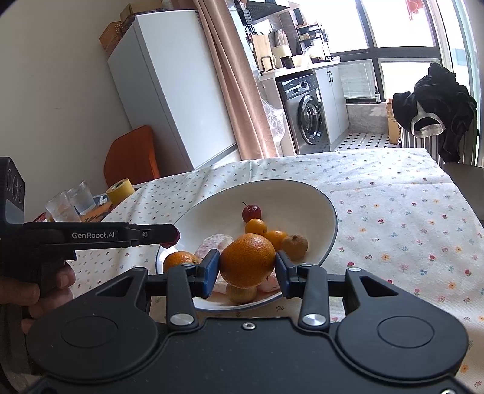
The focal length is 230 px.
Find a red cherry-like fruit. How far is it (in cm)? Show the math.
Location: (251, 212)
Opposite edges: (242, 212), (261, 213)
Span in the image = sqrt((261 - 242)**2 + (213 - 212)**2) = 19 px
Physical span ~ 2.4 cm
Distance = focal length * physical span / span in the image = 230 * 2.4 / 19 = 29.1 cm
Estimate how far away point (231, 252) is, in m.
0.12
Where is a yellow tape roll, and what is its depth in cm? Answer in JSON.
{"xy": [121, 189], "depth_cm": 53.8}
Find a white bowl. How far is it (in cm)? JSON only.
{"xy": [293, 207], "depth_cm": 27.4}
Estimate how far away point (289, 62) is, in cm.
163.7
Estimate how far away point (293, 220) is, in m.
0.27
